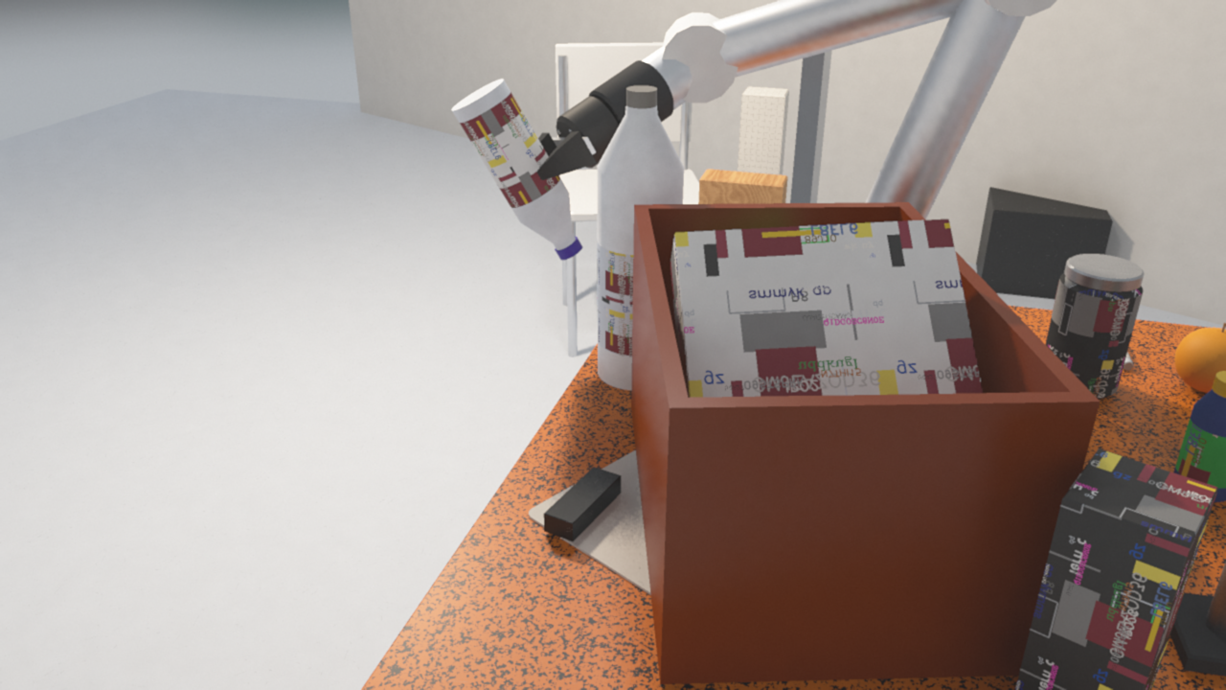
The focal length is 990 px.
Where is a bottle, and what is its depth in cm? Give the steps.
Pixel: (518, 164)
Edge pixels: (475, 91), (574, 255)
Size in pixels = sqrt((574 - 475)**2 + (255 - 91)**2) = 192 px
True size ~ 21.4 cm
Distance = focal length * true size / size in pixels = 990 * 21.4 / 192 = 110.3 cm
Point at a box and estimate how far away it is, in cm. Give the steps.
Pixel: (822, 310)
Edge pixels: (675, 320), (966, 305)
Size in pixels = sqrt((966 - 675)**2 + (320 - 305)**2) = 291 px
True size ~ 21.1 cm
Distance = focal length * true size / size in pixels = 990 * 21.1 / 291 = 71.8 cm
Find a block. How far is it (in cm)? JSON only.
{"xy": [582, 503], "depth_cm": 84.5}
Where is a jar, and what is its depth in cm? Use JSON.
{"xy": [1096, 318], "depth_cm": 100.7}
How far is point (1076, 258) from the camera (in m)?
1.04
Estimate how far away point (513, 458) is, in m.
2.50
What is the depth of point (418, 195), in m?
4.42
